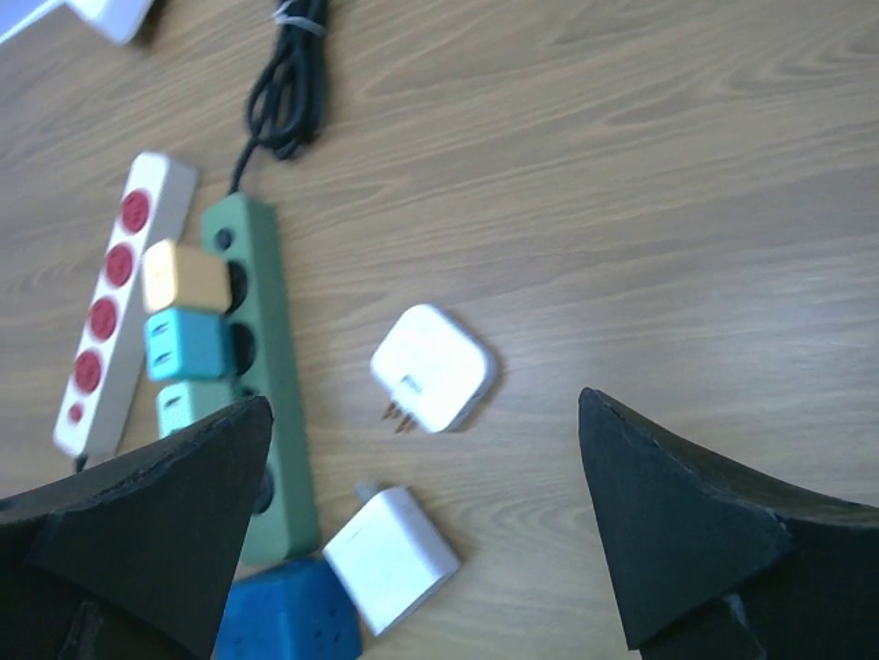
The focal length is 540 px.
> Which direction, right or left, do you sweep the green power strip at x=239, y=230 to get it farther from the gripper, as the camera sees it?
Left.
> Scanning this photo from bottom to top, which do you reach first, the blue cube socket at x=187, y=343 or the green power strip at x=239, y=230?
The blue cube socket.
